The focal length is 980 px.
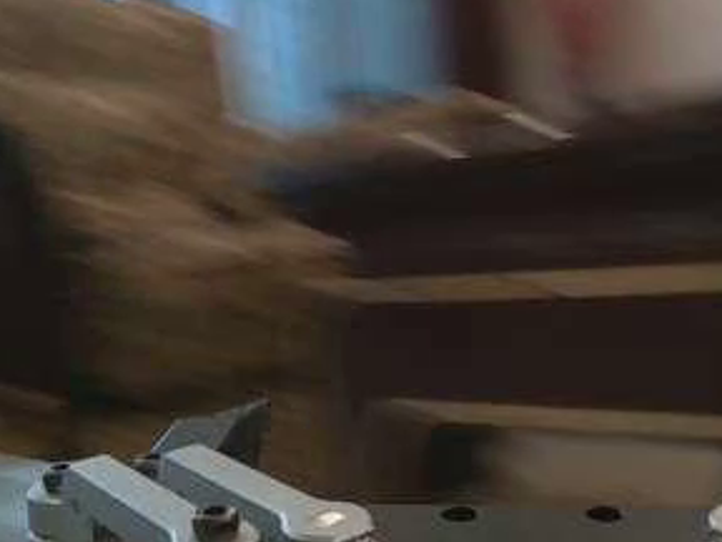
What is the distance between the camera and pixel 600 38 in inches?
111.75

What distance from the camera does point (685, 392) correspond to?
2.032ft

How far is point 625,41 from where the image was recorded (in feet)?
9.17

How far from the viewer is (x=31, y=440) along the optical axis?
1.20 metres
